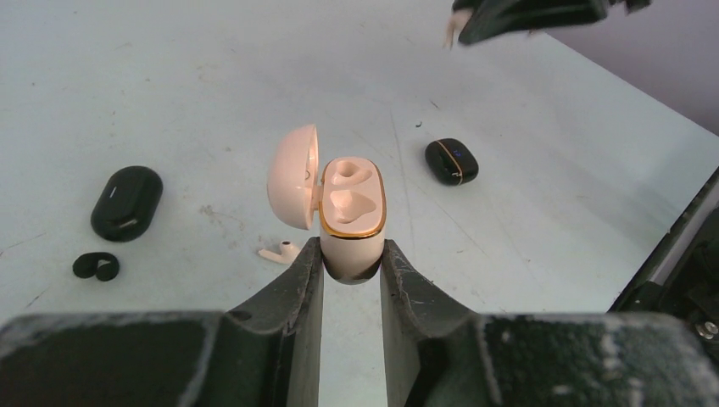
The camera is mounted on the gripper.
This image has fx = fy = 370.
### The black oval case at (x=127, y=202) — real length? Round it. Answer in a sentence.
I'd put the black oval case at (x=127, y=202) at 6 cm.

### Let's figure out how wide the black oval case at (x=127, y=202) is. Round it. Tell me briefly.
Just about 4 cm.

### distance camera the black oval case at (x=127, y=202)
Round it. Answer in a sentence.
It's about 27 cm away.

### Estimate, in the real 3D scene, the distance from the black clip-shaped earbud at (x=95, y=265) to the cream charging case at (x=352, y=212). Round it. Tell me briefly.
About 23 cm.

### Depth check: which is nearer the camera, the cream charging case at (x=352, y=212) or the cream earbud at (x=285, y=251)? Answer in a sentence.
I'd say the cream charging case.

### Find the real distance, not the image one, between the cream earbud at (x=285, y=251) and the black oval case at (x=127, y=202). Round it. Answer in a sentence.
The distance is about 12 cm.

